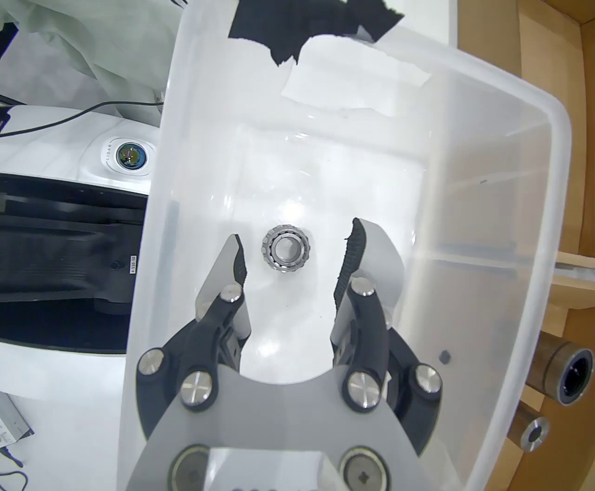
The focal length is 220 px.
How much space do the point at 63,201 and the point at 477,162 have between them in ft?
2.305

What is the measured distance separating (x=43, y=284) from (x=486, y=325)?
67.5cm

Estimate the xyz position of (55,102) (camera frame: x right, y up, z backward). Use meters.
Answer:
(-0.774, 0.444, -0.675)

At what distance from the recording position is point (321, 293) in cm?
19.2

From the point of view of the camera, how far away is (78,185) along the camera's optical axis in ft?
1.229

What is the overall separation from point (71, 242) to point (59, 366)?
0.780 feet

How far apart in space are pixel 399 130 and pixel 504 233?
0.386ft

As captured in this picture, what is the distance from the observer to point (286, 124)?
18.3 cm

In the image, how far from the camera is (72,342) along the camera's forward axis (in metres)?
0.389

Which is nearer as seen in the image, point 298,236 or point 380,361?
point 380,361

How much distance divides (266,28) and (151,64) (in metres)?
0.434

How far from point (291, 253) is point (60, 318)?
545 mm

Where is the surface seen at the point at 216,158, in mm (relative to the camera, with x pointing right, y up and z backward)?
(-58, 62, -178)

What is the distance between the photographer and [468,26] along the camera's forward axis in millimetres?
193

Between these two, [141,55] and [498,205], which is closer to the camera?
[498,205]

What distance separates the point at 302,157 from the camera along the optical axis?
0.609 feet

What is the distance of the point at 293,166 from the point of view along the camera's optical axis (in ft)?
0.607

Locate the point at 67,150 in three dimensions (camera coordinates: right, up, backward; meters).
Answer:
(-0.387, 0.149, -0.367)

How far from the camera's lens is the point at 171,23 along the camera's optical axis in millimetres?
362

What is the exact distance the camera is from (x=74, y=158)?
369 mm

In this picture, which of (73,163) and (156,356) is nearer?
(156,356)

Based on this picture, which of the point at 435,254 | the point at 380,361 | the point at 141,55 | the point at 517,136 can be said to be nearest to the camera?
the point at 380,361

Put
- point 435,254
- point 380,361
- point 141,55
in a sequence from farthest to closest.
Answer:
point 141,55 → point 435,254 → point 380,361
